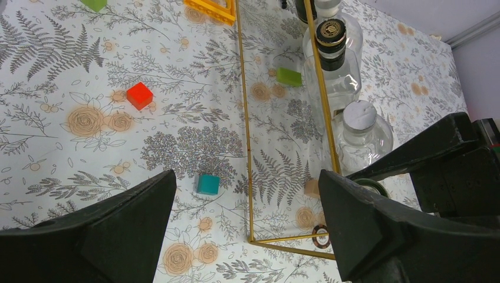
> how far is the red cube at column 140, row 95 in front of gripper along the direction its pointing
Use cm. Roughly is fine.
About 19 centimetres.
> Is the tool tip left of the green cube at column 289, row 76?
Yes.
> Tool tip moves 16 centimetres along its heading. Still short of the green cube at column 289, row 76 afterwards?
Yes.
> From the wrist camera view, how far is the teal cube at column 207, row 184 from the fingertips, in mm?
Around 218 millimetres, I'd say.
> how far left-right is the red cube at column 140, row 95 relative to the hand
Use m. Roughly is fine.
Close to 0.15 metres left.
